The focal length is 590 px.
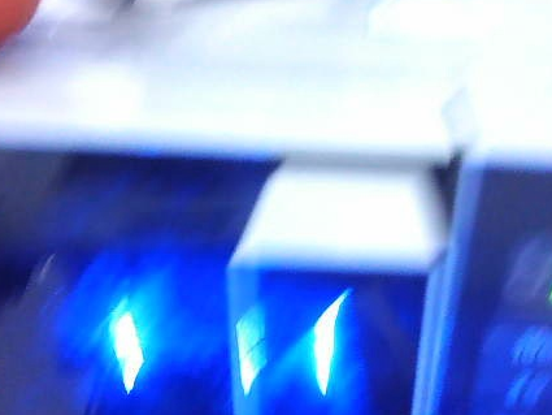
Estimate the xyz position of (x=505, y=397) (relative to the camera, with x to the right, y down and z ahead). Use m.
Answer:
(0.060, 0.049, 0.150)

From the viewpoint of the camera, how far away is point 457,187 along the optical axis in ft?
0.420

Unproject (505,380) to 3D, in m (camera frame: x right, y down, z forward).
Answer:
(0.059, 0.044, 0.147)

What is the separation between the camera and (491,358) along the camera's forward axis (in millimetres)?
145

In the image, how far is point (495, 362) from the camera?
0.145 m

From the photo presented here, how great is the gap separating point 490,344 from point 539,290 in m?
0.019

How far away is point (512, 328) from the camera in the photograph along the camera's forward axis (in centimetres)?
14.0

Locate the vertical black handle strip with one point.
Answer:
(337, 341)

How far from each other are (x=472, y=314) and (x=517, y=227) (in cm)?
2.6

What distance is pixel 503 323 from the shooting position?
0.458 ft

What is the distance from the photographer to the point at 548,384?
0.478ft

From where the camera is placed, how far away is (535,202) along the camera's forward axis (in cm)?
12.3

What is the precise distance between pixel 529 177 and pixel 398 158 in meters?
0.029

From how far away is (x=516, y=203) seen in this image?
0.124 m
